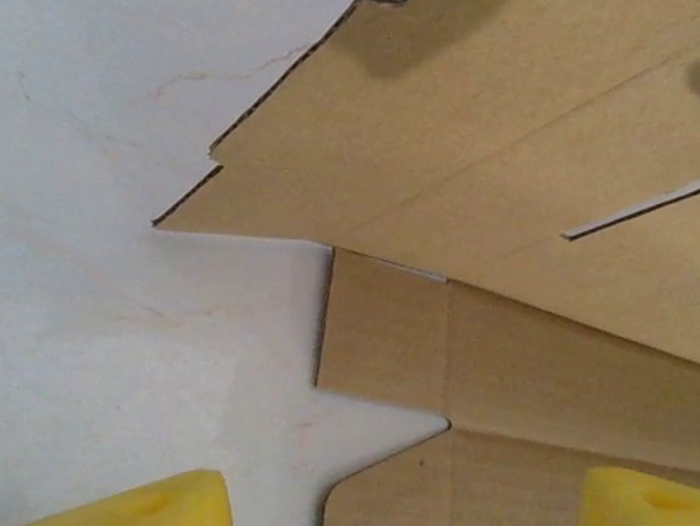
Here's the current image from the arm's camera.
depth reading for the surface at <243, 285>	19 centimeters
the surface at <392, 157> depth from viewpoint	15 centimeters
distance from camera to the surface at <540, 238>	19 centimeters
